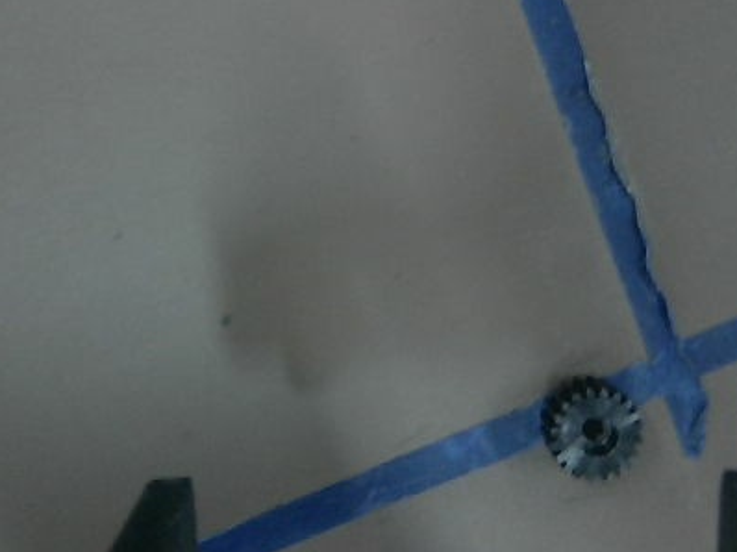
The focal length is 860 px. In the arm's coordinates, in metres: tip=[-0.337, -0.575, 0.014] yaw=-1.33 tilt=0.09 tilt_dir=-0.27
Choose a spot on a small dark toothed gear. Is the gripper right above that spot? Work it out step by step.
Small dark toothed gear: at (591, 425)
Where the gripper would land: (432, 428)
Error right in the picture ≈ 0.036 m
Error up in the picture ≈ 0.000 m
Picture right, in the arm's axes = (cos(yaw), sin(yaw)) = (cos(-1.33), sin(-1.33)) = (0.238, -0.971)
Picture up, in the arm's axes = (-sin(yaw), cos(yaw)) = (0.971, 0.238)
Move = error right × picture right + error up × picture up = 0.036 × (0.238, -0.971) + 0.000 × (0.971, 0.238) = (0.009, -0.035) m
Target = tip + move = (-0.337, -0.575) + (0.009, -0.035) = (-0.328, -0.610) m
Length of the move = √(0.009² + (-0.035)²) = 0.036 m
Lined up (within 0.02 m)? 0.036 ≥ 0.02, so no
